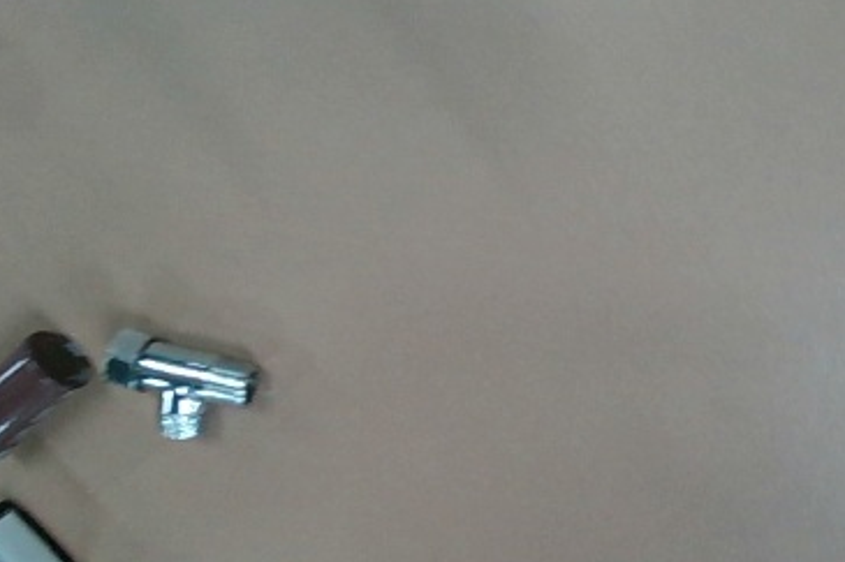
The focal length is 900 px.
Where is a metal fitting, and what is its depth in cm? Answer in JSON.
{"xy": [193, 380], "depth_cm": 36.5}
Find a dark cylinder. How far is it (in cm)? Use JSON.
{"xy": [47, 366], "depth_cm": 36.6}
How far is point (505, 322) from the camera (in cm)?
36.1
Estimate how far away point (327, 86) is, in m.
0.339
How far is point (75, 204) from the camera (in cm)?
36.4
